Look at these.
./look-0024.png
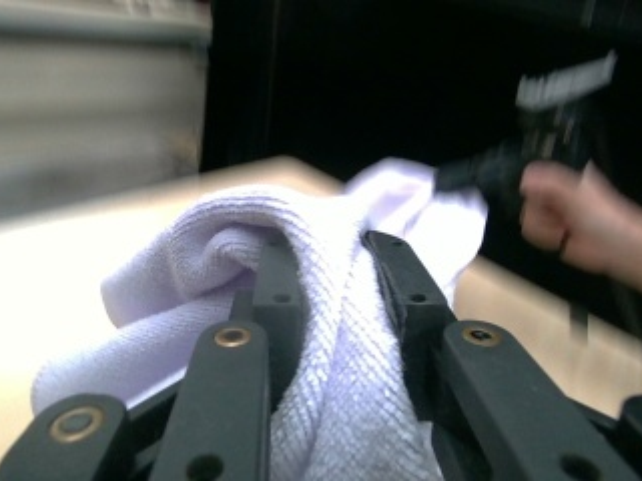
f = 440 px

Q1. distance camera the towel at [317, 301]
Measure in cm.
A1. I'd estimate 8.3 cm.

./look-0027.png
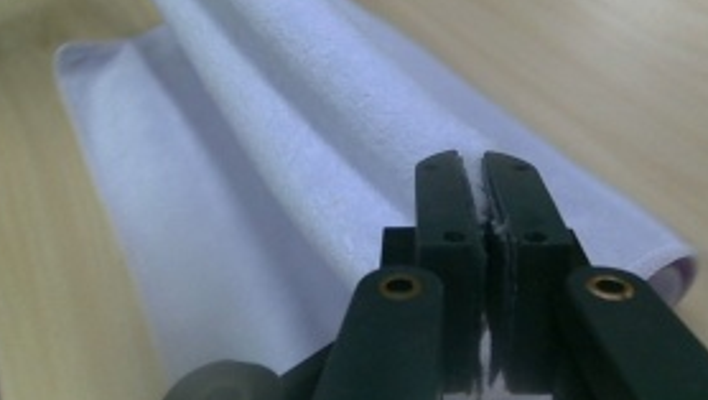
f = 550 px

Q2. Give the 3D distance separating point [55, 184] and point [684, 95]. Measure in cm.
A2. About 35.3 cm apart.

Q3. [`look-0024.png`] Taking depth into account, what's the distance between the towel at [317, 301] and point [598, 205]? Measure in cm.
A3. 39.2 cm

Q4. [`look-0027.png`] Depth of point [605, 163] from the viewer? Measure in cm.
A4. Roughly 25.3 cm.

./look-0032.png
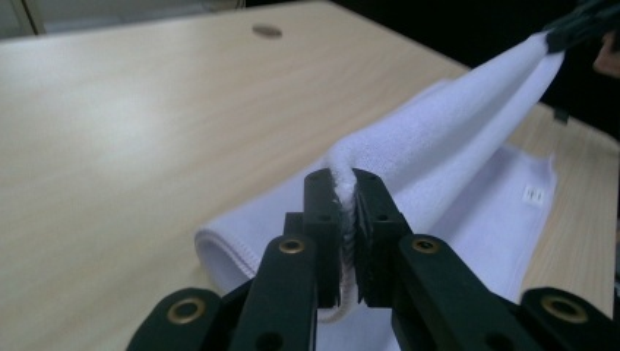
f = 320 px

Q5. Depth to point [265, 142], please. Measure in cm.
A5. Maybe 31.2 cm.

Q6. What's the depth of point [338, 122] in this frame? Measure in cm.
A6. About 36.6 cm from the camera.

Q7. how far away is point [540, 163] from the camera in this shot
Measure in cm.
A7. The camera is 39.3 cm from point [540, 163].

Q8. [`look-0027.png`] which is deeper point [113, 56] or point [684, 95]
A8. Looks like point [113, 56].

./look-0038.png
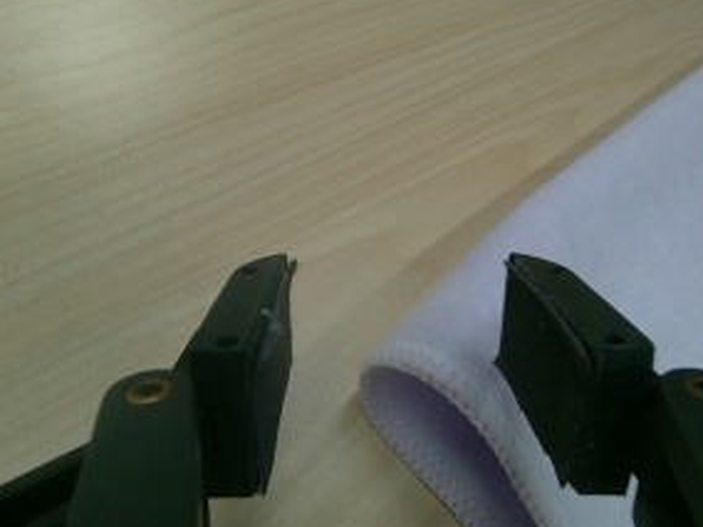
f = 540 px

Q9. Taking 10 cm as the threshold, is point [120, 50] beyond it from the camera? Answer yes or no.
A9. yes

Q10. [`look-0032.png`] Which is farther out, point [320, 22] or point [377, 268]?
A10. It would be point [320, 22].

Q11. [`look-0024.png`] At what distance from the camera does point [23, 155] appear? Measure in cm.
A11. That's 137.5 cm.

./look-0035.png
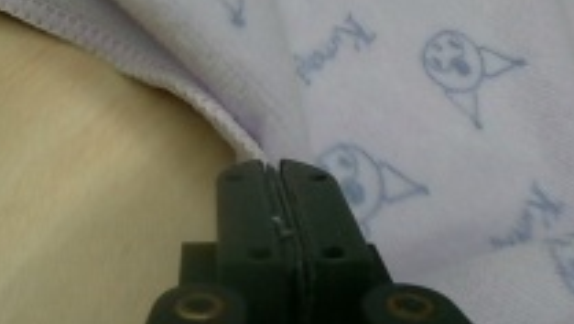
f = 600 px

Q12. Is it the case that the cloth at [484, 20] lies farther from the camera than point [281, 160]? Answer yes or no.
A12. yes

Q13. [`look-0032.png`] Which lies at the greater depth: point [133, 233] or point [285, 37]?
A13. Point [285, 37], by depth.

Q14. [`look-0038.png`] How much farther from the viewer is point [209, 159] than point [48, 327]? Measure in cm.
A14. Approximately 3.8 cm.

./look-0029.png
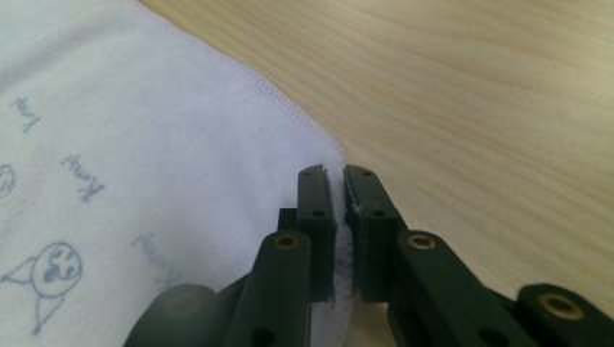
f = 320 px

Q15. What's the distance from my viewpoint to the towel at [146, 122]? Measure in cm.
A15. 12.9 cm or so.

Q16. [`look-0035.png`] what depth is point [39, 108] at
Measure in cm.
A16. It's about 11.6 cm away.

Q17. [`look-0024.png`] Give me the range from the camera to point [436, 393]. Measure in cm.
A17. 7.7 cm, roughly.

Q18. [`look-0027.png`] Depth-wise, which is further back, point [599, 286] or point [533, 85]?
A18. Point [533, 85] is the more distant one.

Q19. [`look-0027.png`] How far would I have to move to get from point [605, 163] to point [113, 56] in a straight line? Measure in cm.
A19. The distance is about 33.6 cm.

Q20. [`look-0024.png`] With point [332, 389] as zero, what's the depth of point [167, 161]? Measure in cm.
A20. 205.1 cm farther.

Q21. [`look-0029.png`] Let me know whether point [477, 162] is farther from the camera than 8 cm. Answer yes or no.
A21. yes

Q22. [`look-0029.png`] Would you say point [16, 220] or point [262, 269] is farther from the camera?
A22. Point [16, 220] sits farther back.

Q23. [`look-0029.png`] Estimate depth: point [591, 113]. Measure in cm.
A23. Somewhere near 11.9 cm.

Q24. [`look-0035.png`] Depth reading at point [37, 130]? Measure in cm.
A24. Maybe 11.3 cm.

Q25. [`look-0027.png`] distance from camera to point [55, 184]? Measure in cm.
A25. The depth is 34.2 cm.

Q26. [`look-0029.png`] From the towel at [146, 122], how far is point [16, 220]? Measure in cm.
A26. ~5.6 cm

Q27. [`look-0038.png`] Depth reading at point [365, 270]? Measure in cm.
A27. That's 15.9 cm.

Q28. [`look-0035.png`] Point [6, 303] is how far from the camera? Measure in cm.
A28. Depth: 10.0 cm.

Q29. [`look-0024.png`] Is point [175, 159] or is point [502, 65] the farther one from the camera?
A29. Looks like point [175, 159].

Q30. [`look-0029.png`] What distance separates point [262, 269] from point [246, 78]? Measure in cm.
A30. About 9.6 cm apart.

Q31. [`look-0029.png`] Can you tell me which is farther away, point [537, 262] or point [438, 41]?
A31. Point [438, 41] is deeper.

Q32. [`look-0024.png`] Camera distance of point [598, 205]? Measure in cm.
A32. It's about 39.1 cm away.

